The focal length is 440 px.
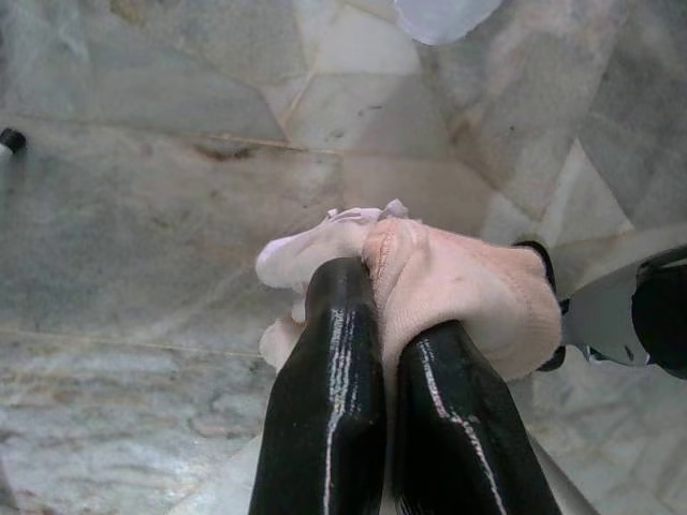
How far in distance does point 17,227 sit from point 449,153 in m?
0.623

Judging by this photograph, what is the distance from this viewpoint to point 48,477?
23.58 inches

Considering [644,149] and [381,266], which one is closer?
[381,266]

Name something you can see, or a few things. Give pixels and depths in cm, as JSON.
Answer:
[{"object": "bunched pale pink cloth", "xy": [429, 273], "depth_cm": 7.9}]

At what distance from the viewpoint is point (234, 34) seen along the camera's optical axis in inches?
24.31

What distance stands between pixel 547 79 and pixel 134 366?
28.91 inches

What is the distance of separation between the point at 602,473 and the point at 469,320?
77.8cm

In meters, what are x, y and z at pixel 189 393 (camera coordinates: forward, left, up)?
(0.614, 0.226, -0.192)

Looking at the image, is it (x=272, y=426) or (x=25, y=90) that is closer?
(x=272, y=426)

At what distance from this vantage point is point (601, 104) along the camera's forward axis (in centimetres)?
65.3

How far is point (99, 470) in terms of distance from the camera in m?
0.604

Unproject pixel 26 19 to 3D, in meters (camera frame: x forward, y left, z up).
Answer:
(0.606, 0.452, 0.334)

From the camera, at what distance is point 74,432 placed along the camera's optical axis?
1.976 feet

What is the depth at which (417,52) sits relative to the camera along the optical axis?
633 mm

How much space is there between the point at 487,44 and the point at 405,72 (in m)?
0.132

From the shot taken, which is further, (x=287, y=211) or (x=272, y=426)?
(x=287, y=211)

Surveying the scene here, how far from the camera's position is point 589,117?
652mm

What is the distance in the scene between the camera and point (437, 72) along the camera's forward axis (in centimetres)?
63.6
